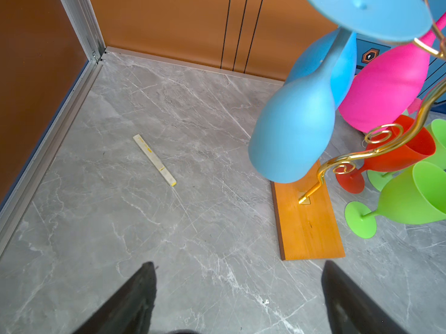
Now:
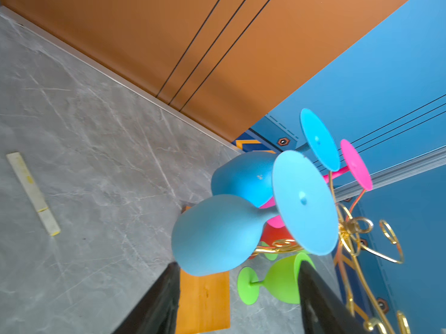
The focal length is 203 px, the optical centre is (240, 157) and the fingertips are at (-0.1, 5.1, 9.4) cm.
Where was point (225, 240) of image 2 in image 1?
[294, 124]
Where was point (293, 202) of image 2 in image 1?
[346, 7]
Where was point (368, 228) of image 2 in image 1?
out of view
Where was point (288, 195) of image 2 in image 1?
[337, 1]
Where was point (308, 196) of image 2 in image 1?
[368, 1]
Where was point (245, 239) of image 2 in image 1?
[313, 108]
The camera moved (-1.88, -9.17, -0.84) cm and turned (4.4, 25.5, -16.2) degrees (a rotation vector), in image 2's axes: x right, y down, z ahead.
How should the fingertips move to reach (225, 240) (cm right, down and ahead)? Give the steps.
Same point in image 1: (294, 124)
Lens distortion: small
Corrected for the turn = (294, 124) rotated by (-4.4, -25.5, 16.2) degrees = (208, 144)
Shift in y = 144 - 240 = -96 px
Pixels from centre = 144 - 157 = -13 px
Depth = (focal length * move down - pixels from centre * move ahead) / shift = (203 * (-9.17) - (-13) * (-0.84)) / (-96) = (-1861.51 - 10.92) / (-96) = -1872.43 / (-96) = 19.5 cm
Right of the camera ~ -1.4 cm
Down from the camera ~ 7.5 cm
Offset = (right, down, depth) - fingertips = (-1.4, 7.5, 19.5) - (-0.1, 5.1, 9.4) = (-1.3, 2.4, 10.1) cm
Between the fingers? no
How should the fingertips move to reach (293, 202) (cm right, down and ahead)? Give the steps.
Same point in image 1: (346, 7)
Lens distortion: small
Corrected for the turn = (346, 7) rotated by (-4.4, -25.5, 16.2) degrees = (274, 66)
Shift in y = 66 - 202 = -136 px
Pixels from centre = 66 - 157 = -91 px
Depth = (focal length * move down - pixels from centre * move ahead) / shift = (203 * (-9.17) - (-91) * (-0.84)) / (-136) = (-1861.51 - 76.44) / (-136) = -1937.95 / (-136) = 14.2 cm
Right of the camera ~ 3.7 cm
Down from the camera ~ 3.0 cm
Offset = (right, down, depth) - fingertips = (3.7, 3.0, 14.2) - (-0.1, 5.1, 9.4) = (3.8, -2.1, 4.8) cm
Between the fingers? no
